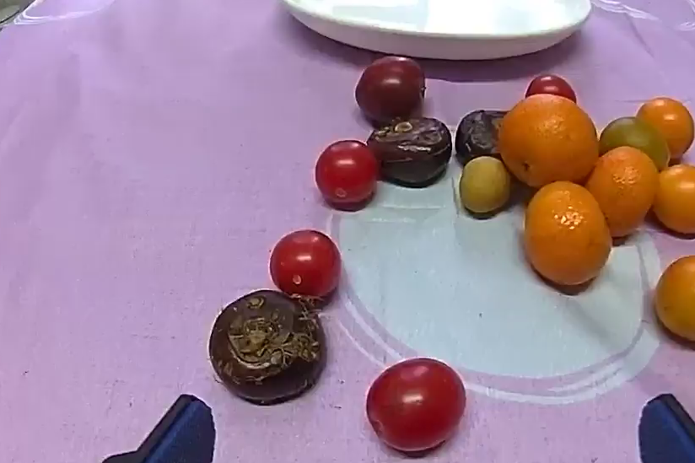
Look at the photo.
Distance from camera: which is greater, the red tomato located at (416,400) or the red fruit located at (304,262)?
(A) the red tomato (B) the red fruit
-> B
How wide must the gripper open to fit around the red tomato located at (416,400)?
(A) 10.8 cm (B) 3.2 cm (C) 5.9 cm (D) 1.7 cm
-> B
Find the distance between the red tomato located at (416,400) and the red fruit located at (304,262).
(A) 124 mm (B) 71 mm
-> B
